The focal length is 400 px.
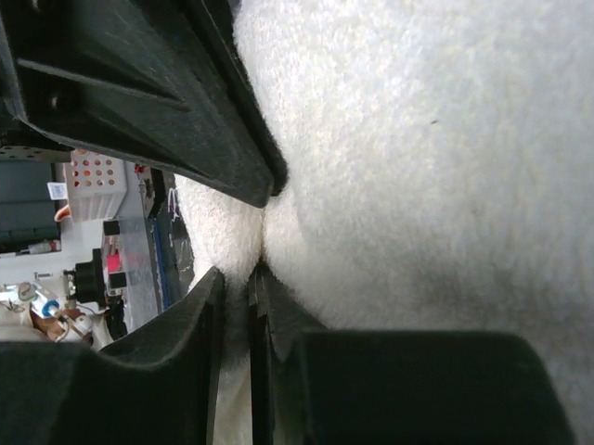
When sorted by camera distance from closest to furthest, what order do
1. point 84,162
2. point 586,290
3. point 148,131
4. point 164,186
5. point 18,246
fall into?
1. point 586,290
2. point 148,131
3. point 164,186
4. point 84,162
5. point 18,246

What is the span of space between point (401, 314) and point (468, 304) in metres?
0.019

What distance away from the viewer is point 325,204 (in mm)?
110

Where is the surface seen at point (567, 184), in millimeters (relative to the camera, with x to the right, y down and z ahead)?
(41, -6, 65)

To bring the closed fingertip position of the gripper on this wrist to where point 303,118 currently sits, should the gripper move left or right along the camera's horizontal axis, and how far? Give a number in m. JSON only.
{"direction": "right", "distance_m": 0.023}

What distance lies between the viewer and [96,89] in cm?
12.0

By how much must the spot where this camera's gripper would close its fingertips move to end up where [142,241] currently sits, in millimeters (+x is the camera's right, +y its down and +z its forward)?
(-174, 5, 346)

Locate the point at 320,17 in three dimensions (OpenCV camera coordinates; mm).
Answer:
(6, -50, 98)

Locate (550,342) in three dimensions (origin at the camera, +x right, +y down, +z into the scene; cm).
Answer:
(4.2, 2.0, 6.9)

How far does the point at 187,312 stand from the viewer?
93mm

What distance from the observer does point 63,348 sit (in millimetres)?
31

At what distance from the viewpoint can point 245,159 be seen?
11.3 centimetres

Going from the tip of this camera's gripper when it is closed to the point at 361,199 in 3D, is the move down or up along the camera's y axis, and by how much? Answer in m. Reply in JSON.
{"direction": "up", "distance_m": 0.024}

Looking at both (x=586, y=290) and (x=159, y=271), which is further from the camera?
(x=159, y=271)

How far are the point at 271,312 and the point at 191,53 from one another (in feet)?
0.231

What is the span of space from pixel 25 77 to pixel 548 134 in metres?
0.131

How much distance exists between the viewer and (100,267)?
1023 millimetres

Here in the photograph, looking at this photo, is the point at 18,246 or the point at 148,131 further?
the point at 18,246

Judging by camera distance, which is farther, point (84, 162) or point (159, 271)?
point (84, 162)

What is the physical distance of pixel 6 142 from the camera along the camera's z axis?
1.026 feet

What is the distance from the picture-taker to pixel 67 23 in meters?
0.111

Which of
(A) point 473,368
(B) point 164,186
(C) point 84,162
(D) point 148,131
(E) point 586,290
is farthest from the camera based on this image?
(C) point 84,162

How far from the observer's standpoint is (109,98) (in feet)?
0.395

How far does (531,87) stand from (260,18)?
0.229ft

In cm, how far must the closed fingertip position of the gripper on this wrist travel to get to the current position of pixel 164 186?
23.7

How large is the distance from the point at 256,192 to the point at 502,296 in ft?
0.225
